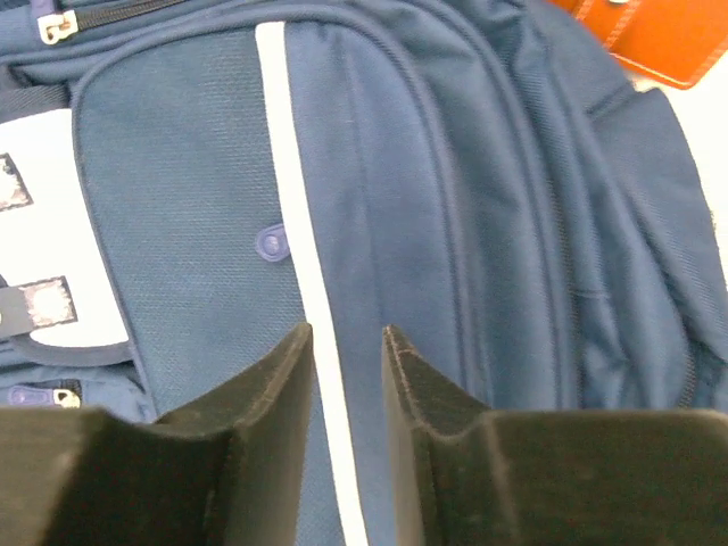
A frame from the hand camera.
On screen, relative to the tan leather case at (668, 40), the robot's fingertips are lower.
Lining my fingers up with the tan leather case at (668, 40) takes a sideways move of 13 centimetres to the right.
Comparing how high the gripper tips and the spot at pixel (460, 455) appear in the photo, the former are higher.
